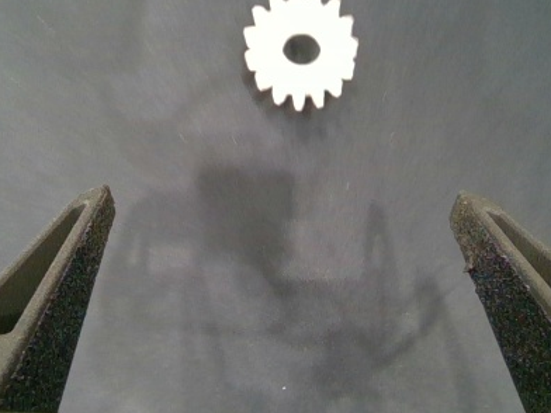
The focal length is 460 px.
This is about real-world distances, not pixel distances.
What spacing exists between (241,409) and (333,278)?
7.0cm

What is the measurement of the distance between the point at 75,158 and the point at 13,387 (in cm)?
12.8

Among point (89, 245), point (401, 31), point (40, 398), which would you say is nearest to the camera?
point (40, 398)

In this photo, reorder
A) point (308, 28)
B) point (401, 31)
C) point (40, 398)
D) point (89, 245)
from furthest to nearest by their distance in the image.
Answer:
point (401, 31)
point (308, 28)
point (89, 245)
point (40, 398)

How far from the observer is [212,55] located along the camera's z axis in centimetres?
18.7

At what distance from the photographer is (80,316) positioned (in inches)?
3.94

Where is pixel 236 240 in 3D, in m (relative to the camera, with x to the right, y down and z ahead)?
(-0.017, 0.015, 0.192)

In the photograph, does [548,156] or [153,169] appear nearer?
[153,169]

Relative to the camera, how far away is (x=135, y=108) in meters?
0.183

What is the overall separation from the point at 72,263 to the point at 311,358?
0.132 metres

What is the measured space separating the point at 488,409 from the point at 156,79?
0.207 meters

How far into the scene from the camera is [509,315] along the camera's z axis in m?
0.101

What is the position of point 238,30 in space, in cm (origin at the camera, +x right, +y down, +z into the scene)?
(-1.6, -7.2, 18.8)

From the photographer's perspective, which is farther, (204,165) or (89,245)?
(204,165)

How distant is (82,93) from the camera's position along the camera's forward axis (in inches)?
7.06

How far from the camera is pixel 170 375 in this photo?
0.624 feet

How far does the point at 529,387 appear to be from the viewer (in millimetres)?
94

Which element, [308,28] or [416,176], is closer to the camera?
[308,28]

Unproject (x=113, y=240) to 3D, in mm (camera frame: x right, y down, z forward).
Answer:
(-67, 14, 184)

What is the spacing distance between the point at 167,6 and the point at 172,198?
7.8cm

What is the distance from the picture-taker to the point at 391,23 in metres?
0.198

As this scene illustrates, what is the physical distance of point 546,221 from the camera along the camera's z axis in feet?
0.700

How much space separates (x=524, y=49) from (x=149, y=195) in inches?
6.88
